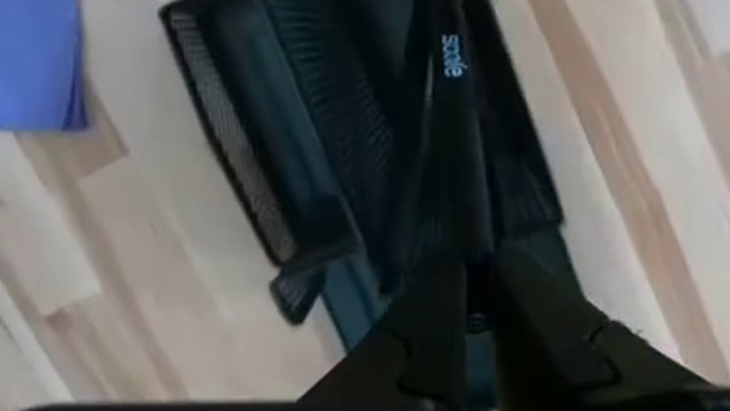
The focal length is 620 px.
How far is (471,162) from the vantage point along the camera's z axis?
0.119 metres

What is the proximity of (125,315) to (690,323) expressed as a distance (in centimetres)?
25.2

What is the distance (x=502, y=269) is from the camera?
0.092 meters

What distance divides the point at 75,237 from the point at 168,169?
2.18 inches

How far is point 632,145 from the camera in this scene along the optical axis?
0.794 feet

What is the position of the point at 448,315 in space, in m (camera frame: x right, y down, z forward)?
(0.010, 0.013, 0.077)

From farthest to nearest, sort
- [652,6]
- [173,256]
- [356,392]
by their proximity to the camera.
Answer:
1. [173,256]
2. [652,6]
3. [356,392]

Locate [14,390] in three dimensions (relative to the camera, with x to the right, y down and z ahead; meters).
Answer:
(-0.167, 0.088, 0.317)

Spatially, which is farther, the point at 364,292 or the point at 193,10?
the point at 364,292

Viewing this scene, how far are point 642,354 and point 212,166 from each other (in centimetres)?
22.9

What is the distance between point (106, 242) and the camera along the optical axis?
0.945 feet

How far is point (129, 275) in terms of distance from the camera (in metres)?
0.291

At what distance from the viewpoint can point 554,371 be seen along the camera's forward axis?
6.3cm

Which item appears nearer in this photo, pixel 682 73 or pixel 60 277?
pixel 682 73

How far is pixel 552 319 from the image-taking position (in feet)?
0.245

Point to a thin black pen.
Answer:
(435, 148)

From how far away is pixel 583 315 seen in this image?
76 mm

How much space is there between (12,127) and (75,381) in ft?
0.401
